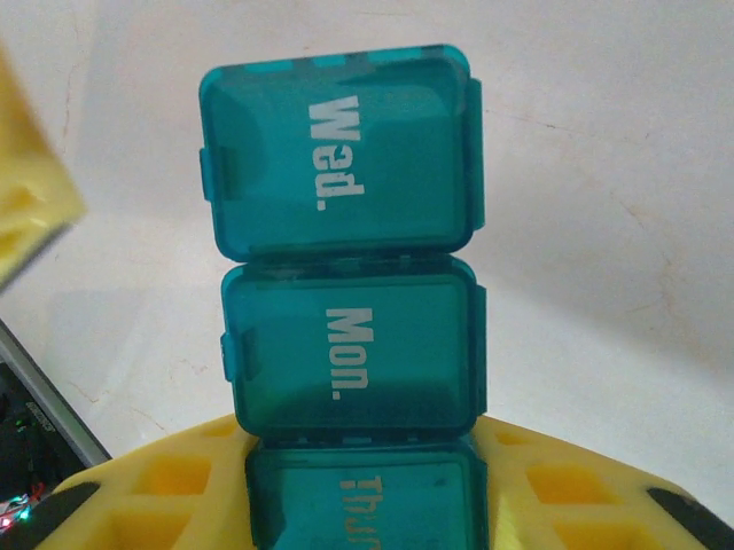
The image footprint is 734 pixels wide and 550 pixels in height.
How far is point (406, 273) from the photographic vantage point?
0.210ft

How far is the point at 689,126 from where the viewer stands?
121 mm

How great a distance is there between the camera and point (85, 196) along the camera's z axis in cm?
31.5

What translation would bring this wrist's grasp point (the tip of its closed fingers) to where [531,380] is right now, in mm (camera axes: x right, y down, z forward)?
(53, 1, 53)

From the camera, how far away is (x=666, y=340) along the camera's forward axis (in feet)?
0.41

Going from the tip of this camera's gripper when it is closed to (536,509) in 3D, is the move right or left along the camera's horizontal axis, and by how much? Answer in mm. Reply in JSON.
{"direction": "right", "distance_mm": 21}

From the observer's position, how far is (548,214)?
14.3cm

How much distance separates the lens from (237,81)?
0.205ft

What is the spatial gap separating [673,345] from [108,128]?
328 millimetres

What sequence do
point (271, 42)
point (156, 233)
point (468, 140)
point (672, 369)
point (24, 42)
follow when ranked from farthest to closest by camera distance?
1. point (24, 42)
2. point (156, 233)
3. point (271, 42)
4. point (672, 369)
5. point (468, 140)

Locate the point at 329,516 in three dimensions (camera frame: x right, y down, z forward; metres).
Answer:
(-0.005, 0.038, 0.071)

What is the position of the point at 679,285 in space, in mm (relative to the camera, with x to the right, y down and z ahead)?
(87, 3, 124)

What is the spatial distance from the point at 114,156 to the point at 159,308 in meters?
0.11

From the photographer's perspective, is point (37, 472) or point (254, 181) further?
point (37, 472)

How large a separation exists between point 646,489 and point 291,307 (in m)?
0.06

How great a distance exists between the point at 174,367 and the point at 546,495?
239mm

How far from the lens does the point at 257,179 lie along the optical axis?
64 mm

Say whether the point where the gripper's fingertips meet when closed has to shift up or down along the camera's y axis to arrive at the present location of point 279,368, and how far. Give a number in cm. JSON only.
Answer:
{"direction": "up", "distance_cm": 1.9}

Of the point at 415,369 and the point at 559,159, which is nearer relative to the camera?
the point at 415,369

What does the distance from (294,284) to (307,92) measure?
1.06 inches

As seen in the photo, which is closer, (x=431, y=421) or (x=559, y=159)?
(x=431, y=421)

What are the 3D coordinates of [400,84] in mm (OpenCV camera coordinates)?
(5, -26, 60)

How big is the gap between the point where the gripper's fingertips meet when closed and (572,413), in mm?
79

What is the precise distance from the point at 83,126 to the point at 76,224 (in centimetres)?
6.9

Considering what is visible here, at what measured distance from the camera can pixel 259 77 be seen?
0.204 feet

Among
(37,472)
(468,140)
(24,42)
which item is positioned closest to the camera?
(468,140)

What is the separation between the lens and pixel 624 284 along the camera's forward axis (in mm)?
131
